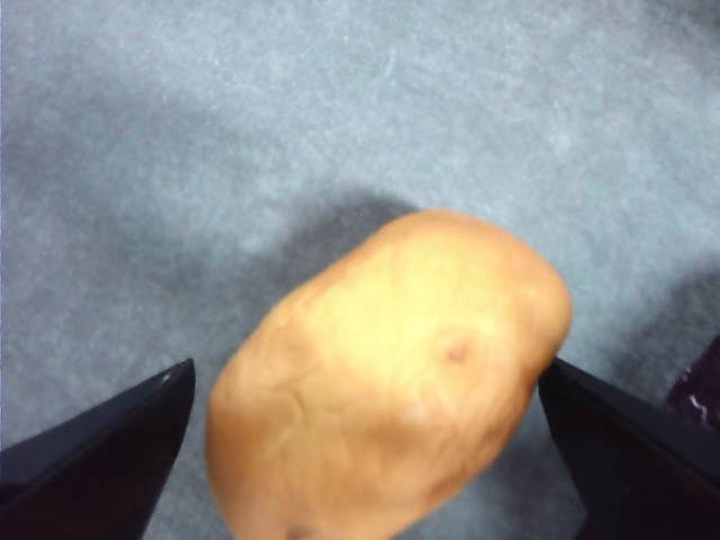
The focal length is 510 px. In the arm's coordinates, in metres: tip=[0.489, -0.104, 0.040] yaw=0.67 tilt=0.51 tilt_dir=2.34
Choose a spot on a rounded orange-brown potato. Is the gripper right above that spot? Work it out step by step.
Rounded orange-brown potato: at (388, 371)
Spot straight below the gripper: (368, 374)
Gap right in the picture: about 0.006 m
Gap up in the picture: about 0.001 m
Picture right, in the arm's axes = (cos(yaw), sin(yaw)) = (cos(0.67), sin(0.67)) = (0.784, 0.621)
Picture up, in the arm's axes = (-sin(yaw), cos(yaw)) = (-0.621, 0.784)
Move = gap right * picture right + gap up * picture up = 0.006 * (0.784, 0.621) + 0.001 * (-0.621, 0.784) = (0.004, 0.005) m
New position = tip + move = (0.489, -0.104) + (0.004, 0.005) = (0.493, -0.099) m
Length of the move = sqrt(0.004^2 + 0.005^2) = 0.006 m
Lined up (within 0.02 m)? 0.006 < 0.02, so yes
